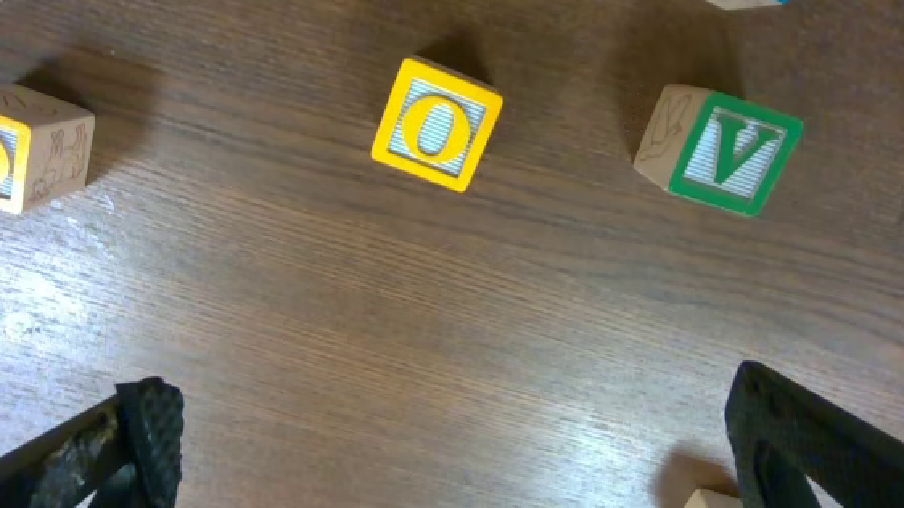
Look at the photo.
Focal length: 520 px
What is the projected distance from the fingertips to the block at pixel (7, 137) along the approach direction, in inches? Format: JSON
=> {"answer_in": 3.0}
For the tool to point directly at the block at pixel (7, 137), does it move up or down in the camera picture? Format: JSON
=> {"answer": "up"}
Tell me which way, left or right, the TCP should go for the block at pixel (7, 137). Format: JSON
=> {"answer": "left"}
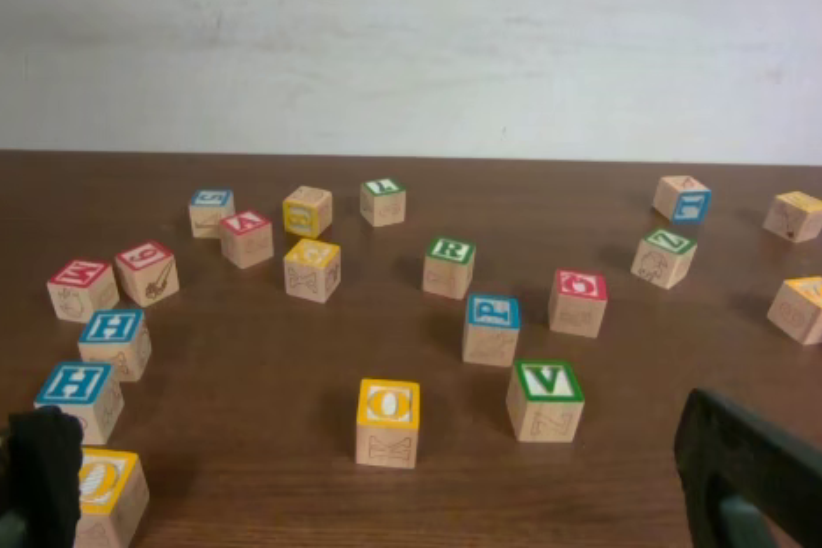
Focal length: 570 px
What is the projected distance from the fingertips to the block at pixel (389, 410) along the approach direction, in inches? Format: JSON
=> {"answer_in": 5.7}
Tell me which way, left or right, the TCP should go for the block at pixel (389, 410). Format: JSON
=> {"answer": "right"}
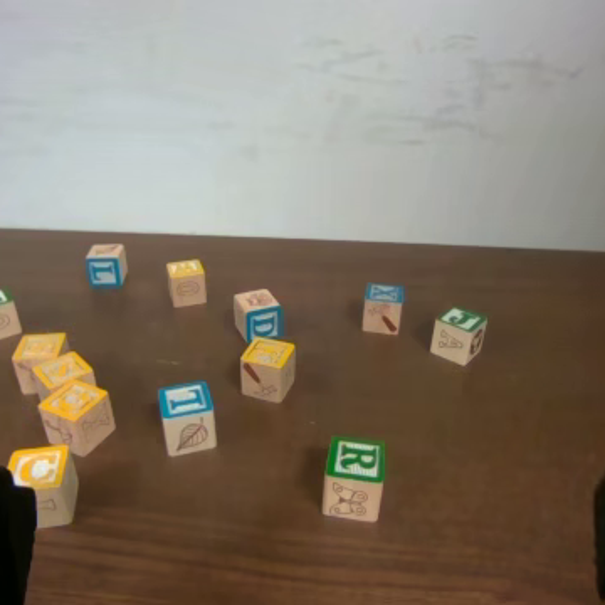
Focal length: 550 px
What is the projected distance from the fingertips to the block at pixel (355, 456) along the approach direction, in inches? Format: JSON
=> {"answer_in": 6.3}
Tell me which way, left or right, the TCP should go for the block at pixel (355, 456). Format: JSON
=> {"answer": "right"}
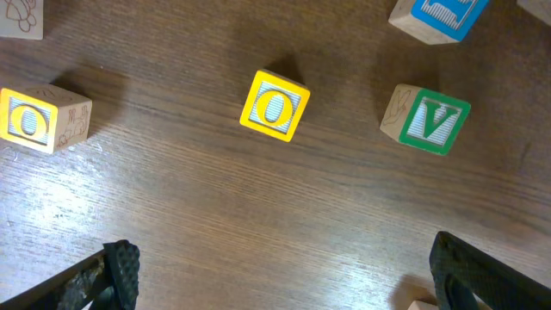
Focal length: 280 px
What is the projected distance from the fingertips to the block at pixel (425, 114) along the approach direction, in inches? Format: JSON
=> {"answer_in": 2.8}
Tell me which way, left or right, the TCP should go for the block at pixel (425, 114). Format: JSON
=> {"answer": "right"}
